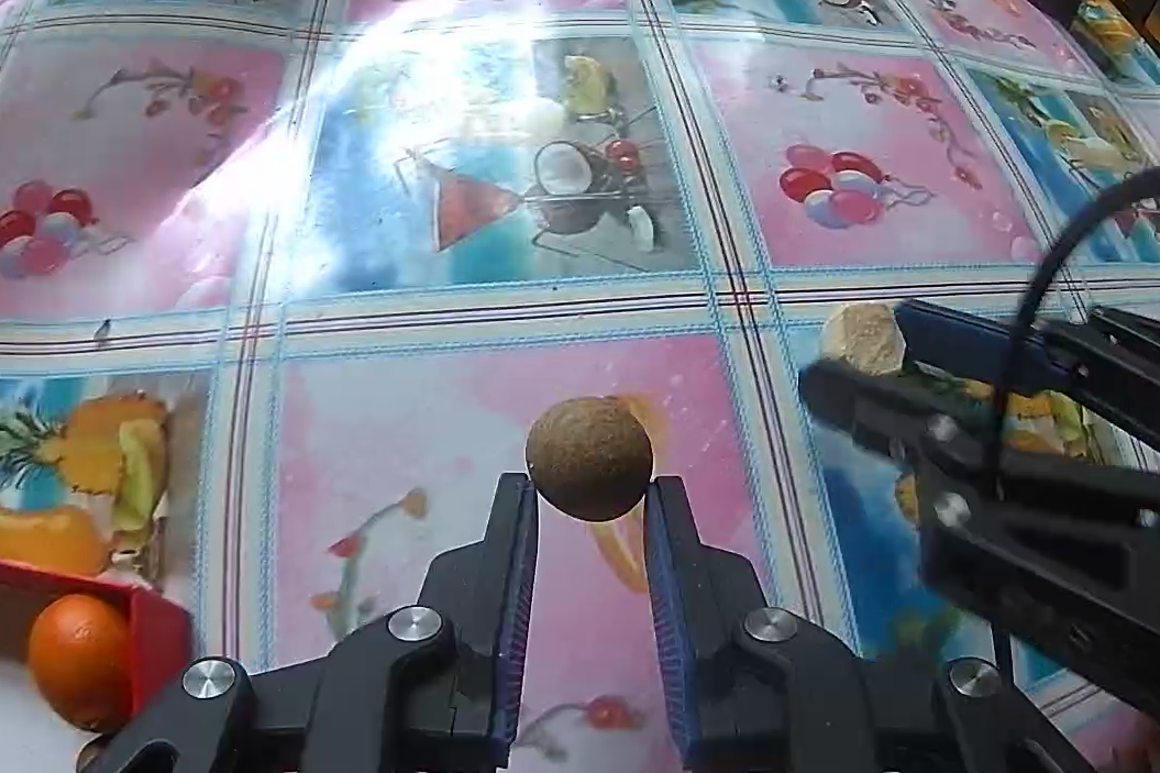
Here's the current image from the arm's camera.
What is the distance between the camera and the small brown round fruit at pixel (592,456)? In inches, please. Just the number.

4.6

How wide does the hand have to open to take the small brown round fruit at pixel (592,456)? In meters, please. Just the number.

0.023

